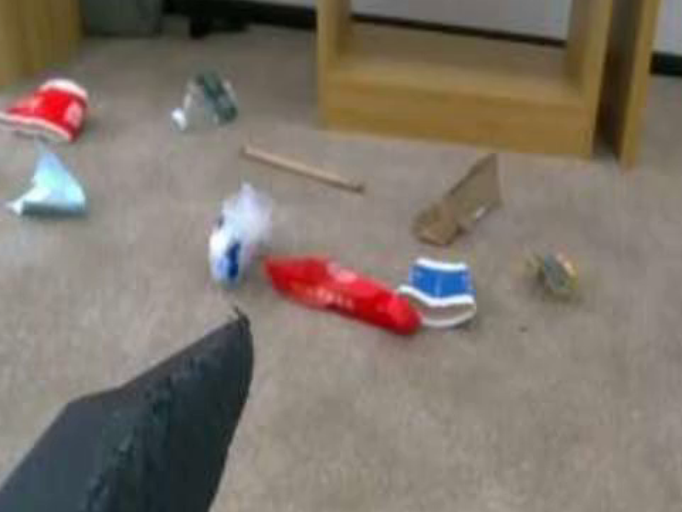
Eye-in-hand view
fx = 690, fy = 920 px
3D dist the spot at pixel column 267, row 311 to the spot at pixel column 462, row 443: 13 in
nearer of the spot at pixel column 580, row 152 and the spot at pixel column 244, row 193: the spot at pixel column 244, row 193
less depth (the spot at pixel column 24, row 203 vs the spot at pixel column 462, row 443): the spot at pixel column 462, row 443
camera depth of the spot at pixel column 267, row 311: 38 in
spatial distance the spot at pixel column 24, row 203 to the spot at pixel column 580, row 152: 40 in
